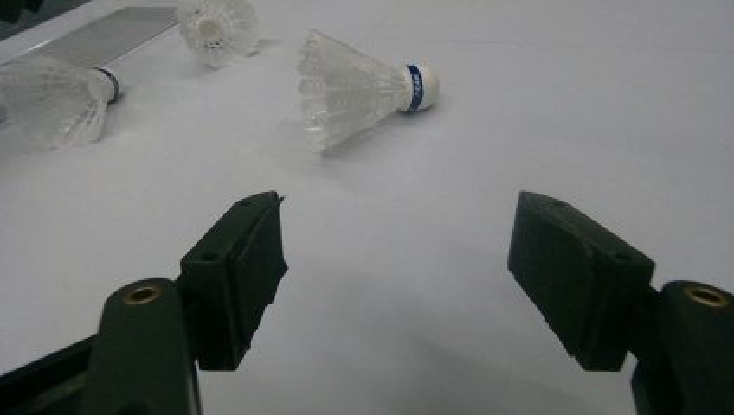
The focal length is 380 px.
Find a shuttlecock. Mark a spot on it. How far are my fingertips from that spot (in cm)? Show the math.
Where the fingertips would meet: at (396, 229), depth: about 11.2 cm
Shuttlecock: at (217, 21), depth: about 31.0 cm
Ahead = object depth - fingertip depth = 31.0 - 11.2 = 19.8 cm
Right of the fingertips: about -13.2 cm
Down from the fingertips: about -16.1 cm
Total distance = sqrt(ahead^2 + right^2 + down^2) = sqrt(19.8^2 + (-13.2)^2 + (-16.1)^2) = 28.7 cm
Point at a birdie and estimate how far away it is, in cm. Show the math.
Pixel: (57, 95)
Edges: (48, 145), (64, 62)
Apparent size = sqrt((64 - 48)^2 + (145 - 62)^2) = 85 px
Physical size: about 6.1 cm
Distance = focal length * physical size / apparent size = 380 * 6.1 / 85 = 27.3 cm
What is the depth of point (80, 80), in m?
0.28
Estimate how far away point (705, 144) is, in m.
0.18
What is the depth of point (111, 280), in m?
0.17
